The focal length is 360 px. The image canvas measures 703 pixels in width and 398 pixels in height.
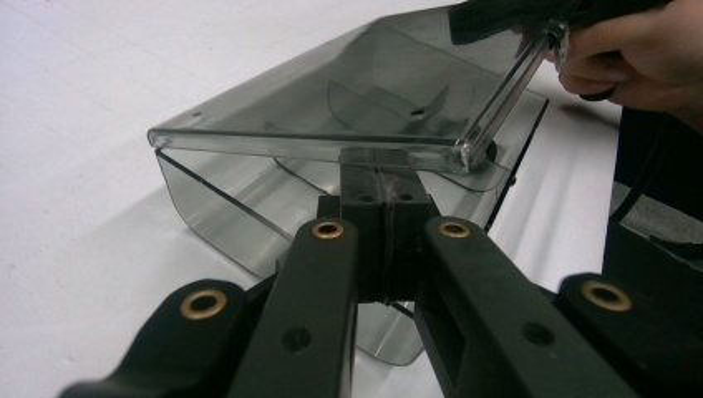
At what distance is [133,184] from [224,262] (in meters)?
0.067

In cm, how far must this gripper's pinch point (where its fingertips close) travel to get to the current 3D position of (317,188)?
9.4

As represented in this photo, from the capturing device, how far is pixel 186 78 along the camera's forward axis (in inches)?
9.84

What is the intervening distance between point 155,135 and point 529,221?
7.83 inches

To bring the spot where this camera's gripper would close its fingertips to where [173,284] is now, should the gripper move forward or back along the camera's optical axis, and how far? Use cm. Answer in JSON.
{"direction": "forward", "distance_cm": 4.1}

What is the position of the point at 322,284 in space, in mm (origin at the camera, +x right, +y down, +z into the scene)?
(-5, 15, 62)

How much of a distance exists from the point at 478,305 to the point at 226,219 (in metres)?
0.108

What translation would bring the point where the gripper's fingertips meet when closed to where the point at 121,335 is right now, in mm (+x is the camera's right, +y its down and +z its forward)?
(-90, 55, 25)

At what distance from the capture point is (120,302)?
14.0cm

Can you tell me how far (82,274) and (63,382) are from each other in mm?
42

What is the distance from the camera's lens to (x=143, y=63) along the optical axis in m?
0.254

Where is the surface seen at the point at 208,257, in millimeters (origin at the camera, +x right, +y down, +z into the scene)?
(-64, 26, 160)

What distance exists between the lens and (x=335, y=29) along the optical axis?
1.126 feet

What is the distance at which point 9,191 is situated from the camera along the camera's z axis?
166 millimetres

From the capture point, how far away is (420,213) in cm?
8.6

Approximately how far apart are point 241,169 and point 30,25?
0.713 feet

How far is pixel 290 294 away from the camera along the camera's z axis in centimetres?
5.9

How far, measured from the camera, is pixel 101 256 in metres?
0.152

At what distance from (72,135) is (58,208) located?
5.4cm

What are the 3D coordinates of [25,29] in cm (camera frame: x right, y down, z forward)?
(-23.6, -12.3, 25.9)

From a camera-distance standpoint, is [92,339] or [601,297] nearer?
[601,297]

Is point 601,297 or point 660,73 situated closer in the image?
point 601,297

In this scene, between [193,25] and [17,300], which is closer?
[17,300]

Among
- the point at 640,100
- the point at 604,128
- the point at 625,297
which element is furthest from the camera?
the point at 604,128

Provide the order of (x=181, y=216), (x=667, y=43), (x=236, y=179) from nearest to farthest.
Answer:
(x=181, y=216), (x=236, y=179), (x=667, y=43)

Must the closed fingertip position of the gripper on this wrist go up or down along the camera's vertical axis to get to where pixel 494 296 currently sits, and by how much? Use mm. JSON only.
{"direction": "down", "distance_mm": 21}

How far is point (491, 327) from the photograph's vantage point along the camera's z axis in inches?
2.09
